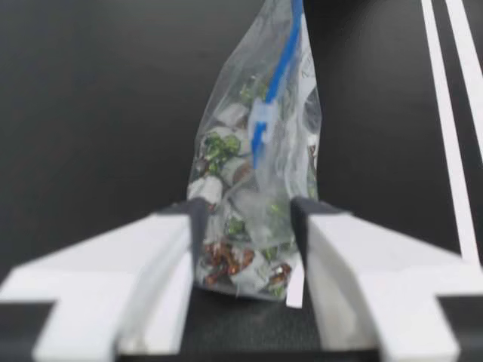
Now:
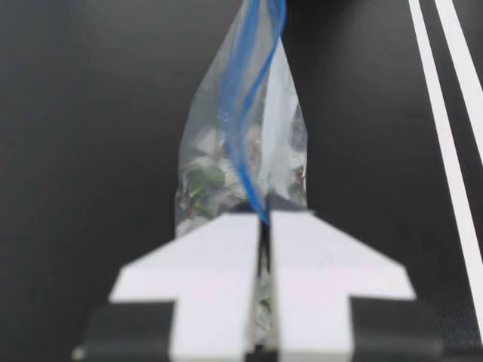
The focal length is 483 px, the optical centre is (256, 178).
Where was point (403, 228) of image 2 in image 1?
[404, 208]
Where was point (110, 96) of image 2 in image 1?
[139, 69]
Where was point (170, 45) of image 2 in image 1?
[196, 27]
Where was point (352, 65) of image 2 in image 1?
[365, 58]
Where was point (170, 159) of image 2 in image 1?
[192, 129]
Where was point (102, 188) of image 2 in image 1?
[128, 151]
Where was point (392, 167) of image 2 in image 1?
[397, 153]
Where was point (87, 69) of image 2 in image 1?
[118, 43]
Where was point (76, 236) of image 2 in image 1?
[103, 191]
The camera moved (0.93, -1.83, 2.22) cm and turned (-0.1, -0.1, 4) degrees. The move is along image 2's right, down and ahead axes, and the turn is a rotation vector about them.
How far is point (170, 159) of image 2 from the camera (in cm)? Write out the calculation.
In image 1: (192, 129)
Lens distortion: small
Corrected for the turn = (192, 129) rotated by (0.1, 0.1, -4) degrees = (190, 133)
Parallax in y = 133 - 159 = -26 px
Pixels from centre = 133 - 178 = -45 px
Depth = (focal length · move down - pixels from centre · move ahead) / parallax = (483 · (-1.83) - (-45) · 2.22) / (-26) = (-883.89 - (-99.9)) / (-26) = -783.99 / (-26) = 30.2 cm
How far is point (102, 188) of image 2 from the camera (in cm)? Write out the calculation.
In image 1: (128, 151)
Lens distortion: small
Corrected for the turn = (128, 151) rotated by (0.1, 0.1, -4) degrees = (127, 159)
Parallax in y = 159 - 188 = -29 px
Pixels from centre = 159 - 178 = -19 px
Depth = (focal length · move down - pixels from centre · move ahead) / parallax = (483 · (-1.83) - (-19) · 2.22) / (-29) = (-883.89 - (-42.18)) / (-29) = -841.71 / (-29) = 29.0 cm
